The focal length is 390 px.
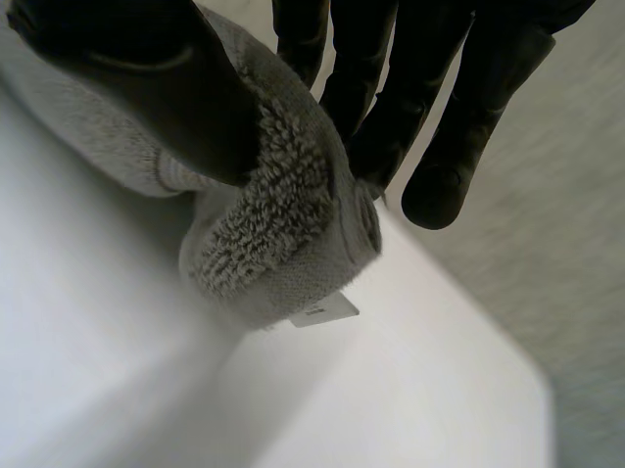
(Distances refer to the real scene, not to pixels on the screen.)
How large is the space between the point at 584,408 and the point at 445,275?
0.293 metres

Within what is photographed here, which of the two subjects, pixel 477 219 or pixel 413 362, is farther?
pixel 477 219

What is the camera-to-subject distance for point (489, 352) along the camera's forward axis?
0.576 meters

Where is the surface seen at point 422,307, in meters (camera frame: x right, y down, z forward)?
(0.158, 0.106, 0.556)

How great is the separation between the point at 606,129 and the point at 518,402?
0.390m

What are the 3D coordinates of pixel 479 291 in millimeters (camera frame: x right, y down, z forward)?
(280, 96, 649)

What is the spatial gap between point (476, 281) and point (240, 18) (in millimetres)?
666

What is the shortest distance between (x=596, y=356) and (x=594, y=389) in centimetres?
5.5

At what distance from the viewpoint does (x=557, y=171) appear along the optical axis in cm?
55.3

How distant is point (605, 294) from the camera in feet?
1.834

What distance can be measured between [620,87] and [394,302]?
404mm

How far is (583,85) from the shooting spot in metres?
0.515

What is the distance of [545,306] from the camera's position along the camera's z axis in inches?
23.76

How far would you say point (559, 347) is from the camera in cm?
60.6

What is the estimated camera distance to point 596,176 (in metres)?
0.532

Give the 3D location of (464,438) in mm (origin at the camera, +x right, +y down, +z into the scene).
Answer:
(172, 231, 436)

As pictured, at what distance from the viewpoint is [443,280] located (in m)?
0.644

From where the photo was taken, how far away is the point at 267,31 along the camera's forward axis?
0.733 metres

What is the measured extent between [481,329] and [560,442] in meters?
0.243

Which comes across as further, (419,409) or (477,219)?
(477,219)
